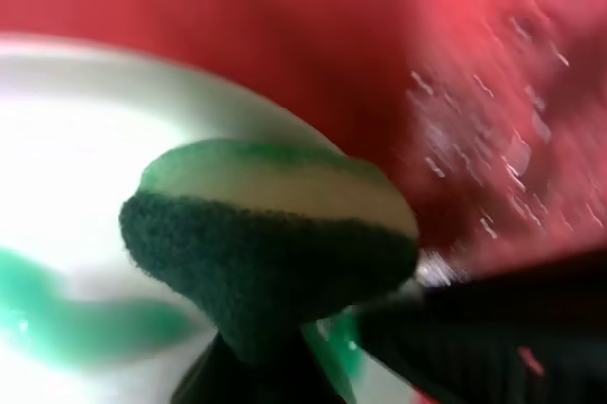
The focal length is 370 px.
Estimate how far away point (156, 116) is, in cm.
8.7
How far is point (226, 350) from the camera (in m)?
0.072
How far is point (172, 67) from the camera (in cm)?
8.5
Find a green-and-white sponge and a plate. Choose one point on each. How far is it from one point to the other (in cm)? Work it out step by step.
Green-and-white sponge: pixel (263, 247), depth ≈ 7.5 cm
Plate: pixel (15, 146), depth ≈ 8.2 cm
Offset across the image ≈ 6.0 cm
Depth offset = 8.2 - 7.5 = 0.7 cm
Distance = sqrt(offset across the image^2 + depth offset^2) = sqrt(6.0^2 + 0.7^2) = 6.0 cm
